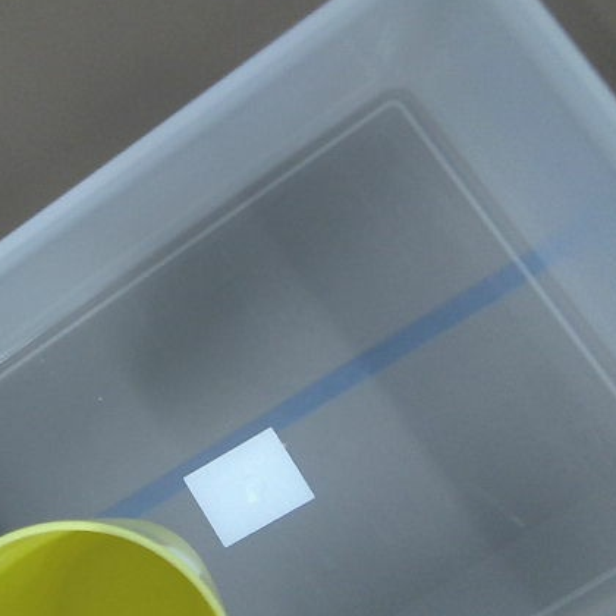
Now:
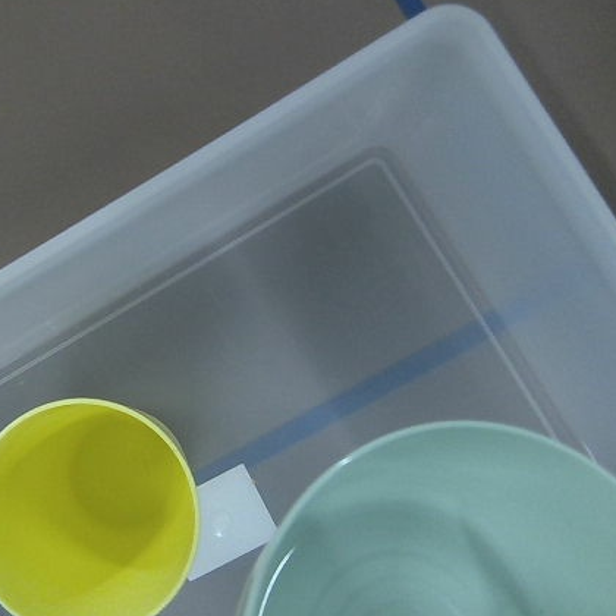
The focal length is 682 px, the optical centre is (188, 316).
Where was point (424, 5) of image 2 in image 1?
out of view
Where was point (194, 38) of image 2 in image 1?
out of view
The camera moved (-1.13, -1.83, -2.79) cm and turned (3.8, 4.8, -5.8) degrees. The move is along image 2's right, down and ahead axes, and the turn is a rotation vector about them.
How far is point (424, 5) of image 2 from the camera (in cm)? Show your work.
Match in image 1: out of view, so can't triangulate
Depth: about 30.9 cm
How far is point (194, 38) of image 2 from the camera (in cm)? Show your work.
Match in image 1: out of view, so can't triangulate
Depth: about 31.5 cm
